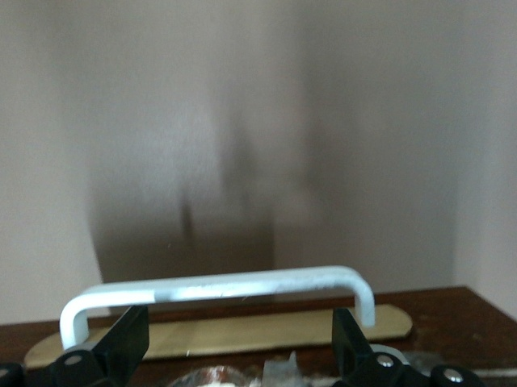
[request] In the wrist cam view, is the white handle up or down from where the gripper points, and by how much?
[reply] up 2.0cm
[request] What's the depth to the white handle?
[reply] around 16.4cm
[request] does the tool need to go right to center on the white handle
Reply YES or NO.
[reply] YES
